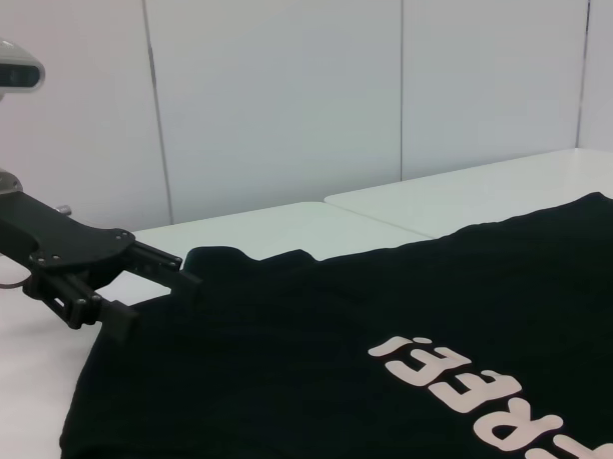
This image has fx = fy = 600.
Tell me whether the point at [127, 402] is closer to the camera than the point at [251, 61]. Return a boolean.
true

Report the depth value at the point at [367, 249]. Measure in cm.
66.6 centimetres

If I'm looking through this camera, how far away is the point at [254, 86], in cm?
87.3 centimetres

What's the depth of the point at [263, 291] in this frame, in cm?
54.0 centimetres

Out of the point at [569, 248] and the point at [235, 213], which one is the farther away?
the point at [235, 213]

